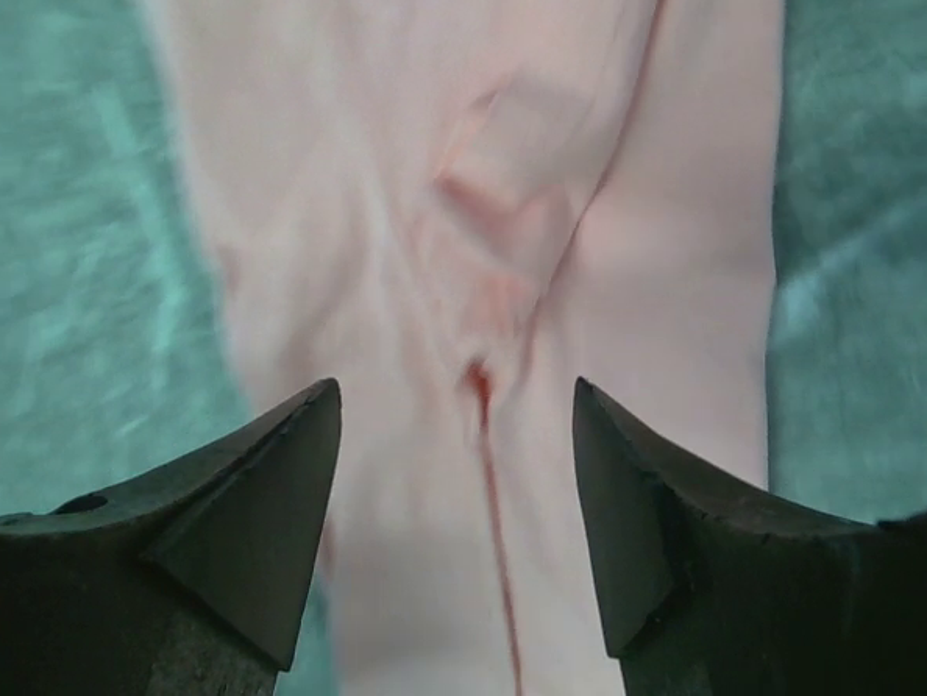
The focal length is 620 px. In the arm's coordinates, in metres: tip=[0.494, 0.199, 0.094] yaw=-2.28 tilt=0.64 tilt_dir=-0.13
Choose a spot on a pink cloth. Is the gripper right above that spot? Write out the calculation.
Pink cloth: pixel (479, 166)
Where the gripper would land: (548, 297)
Offset right in the picture ≈ -0.026 m
Offset up in the picture ≈ 0.045 m
Picture right, in the arm's axes = (cos(yaw), sin(yaw)) = (cos(-2.28), sin(-2.28)) = (-0.651, -0.759)
Picture up, in the arm's axes = (-sin(yaw), cos(yaw)) = (0.759, -0.651)
Move = offset right · picture right + offset up · picture up = -0.026 · (-0.651, -0.759) + 0.045 · (0.759, -0.651) = (0.051, -0.010) m
Target = tip + move = (0.494, 0.199) + (0.051, -0.010) = (0.545, 0.189) m
Length of the move = √(0.051² + (-0.010)²) = 0.052 m
Lined up (within 0.02 m)? 0.052 ≥ 0.02, so no
